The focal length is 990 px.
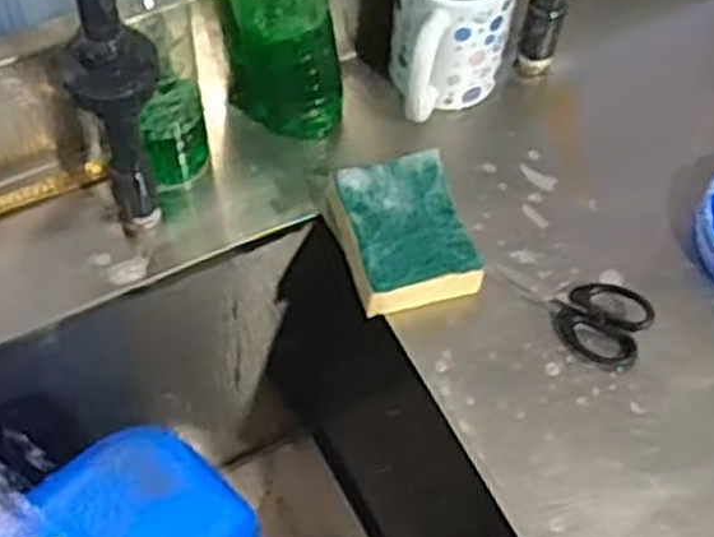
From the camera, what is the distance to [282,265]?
0.696 meters

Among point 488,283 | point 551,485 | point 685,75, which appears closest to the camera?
point 551,485

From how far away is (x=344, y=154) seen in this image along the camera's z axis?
0.740 meters

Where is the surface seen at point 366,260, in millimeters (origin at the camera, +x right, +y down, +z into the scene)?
(6, -4, 626)

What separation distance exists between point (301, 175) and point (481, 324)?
6.48 inches

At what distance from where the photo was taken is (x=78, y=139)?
0.693 meters

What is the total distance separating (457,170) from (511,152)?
0.041 metres

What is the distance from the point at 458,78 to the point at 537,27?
0.223 ft

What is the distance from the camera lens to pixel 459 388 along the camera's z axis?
1.972ft

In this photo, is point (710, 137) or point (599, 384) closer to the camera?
point (599, 384)

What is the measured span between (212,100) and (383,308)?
21.3cm

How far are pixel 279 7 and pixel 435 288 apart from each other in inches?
7.67

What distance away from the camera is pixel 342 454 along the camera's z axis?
3.095 feet

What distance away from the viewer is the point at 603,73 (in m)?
0.948

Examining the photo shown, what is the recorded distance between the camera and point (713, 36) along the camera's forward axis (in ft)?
2.900

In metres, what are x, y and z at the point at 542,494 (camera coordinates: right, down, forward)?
(0.109, 0.133, 0.575)

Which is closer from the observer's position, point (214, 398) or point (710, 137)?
point (214, 398)

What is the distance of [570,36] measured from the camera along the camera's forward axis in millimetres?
949

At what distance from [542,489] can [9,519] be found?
0.299 metres

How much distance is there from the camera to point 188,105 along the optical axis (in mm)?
635

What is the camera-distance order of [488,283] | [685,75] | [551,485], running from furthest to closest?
[685,75]
[488,283]
[551,485]

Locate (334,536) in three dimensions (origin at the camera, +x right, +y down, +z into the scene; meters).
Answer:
(-0.021, 0.249, 0.904)

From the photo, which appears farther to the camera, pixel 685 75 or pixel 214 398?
pixel 685 75
